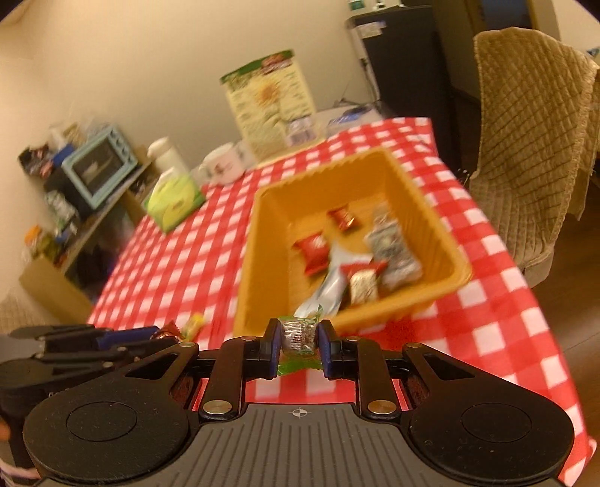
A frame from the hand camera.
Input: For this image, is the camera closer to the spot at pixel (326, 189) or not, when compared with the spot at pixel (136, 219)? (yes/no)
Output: Yes.
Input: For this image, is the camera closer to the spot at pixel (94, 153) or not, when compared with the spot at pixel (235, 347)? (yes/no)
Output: No.
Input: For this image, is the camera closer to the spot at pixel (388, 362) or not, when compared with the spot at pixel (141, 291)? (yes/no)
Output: Yes.
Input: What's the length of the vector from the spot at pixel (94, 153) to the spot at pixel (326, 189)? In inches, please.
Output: 53.0 inches.
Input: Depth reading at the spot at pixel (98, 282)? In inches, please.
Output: 44.5 inches.
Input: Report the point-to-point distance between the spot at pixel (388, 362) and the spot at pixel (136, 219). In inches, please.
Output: 59.8 inches.
